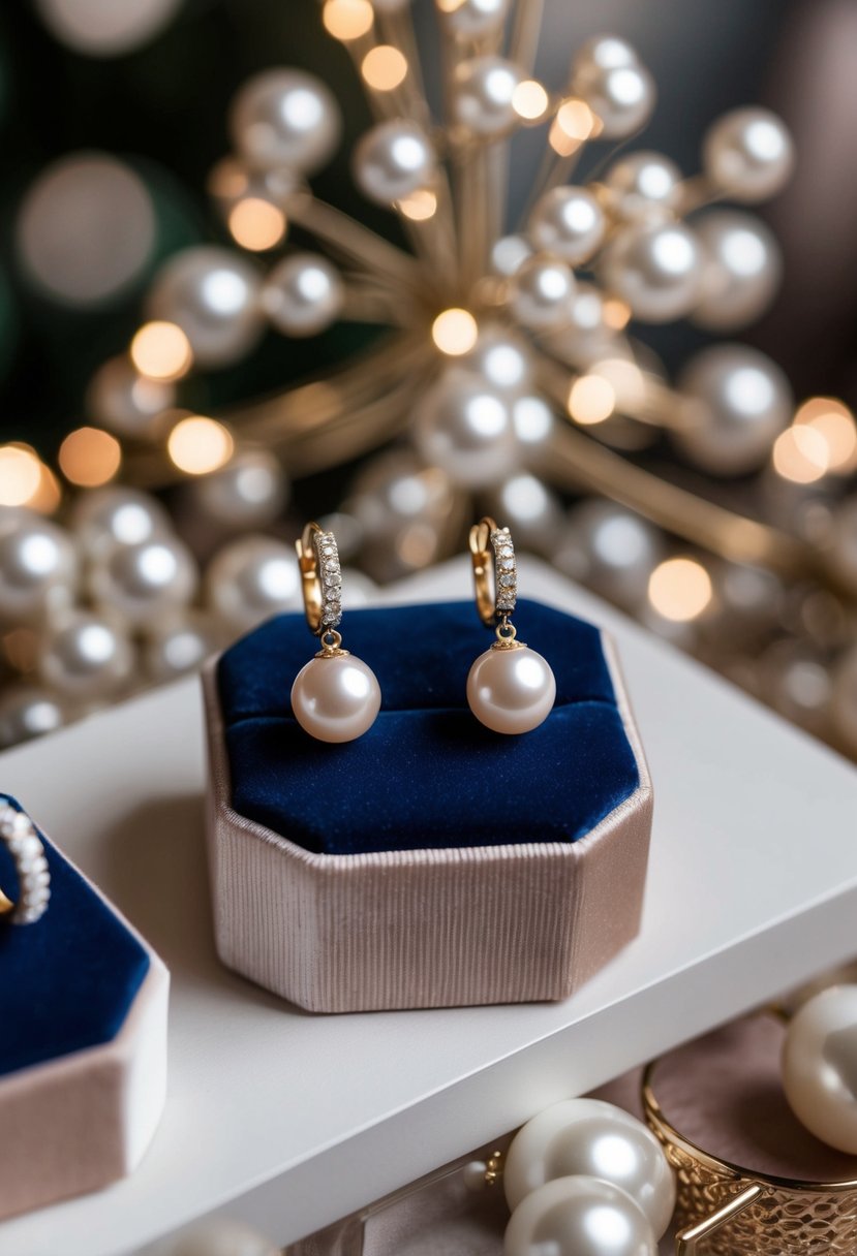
Roughly how long would you say the pearl drop earring @ column 332, row 669 is in millimeters? A rough figure will do.
25 millimetres.
How much is the distance from the large pearl bead @ column 592, row 1156 to the hexagonal jewelry box @ column 423, row 820 in millimeters? A rough figure will do.
Roughly 42 millimetres.
What's the real length of the large pearl bead @ column 592, row 1156, longest dimension in millimeters? A rough figure will do.
I make the large pearl bead @ column 592, row 1156 about 18 millimetres.
The beige velvet box @ column 419, row 895 less wide than 60 millimetres?
Yes.
Along its longest axis, how long is the navy blue velvet cushion @ column 425, row 738 in millimeters? A rough figure will do.
Probably 47 millimetres.
Camera-to-beige velvet box @ column 419, row 895 range in millimeters? A rough figure will do.
Estimated at 238 millimetres.
open gripper how much for the hexagonal jewelry box @ column 423, row 820 in millimeters? A rough figure will do.
Approximately 50 millimetres.
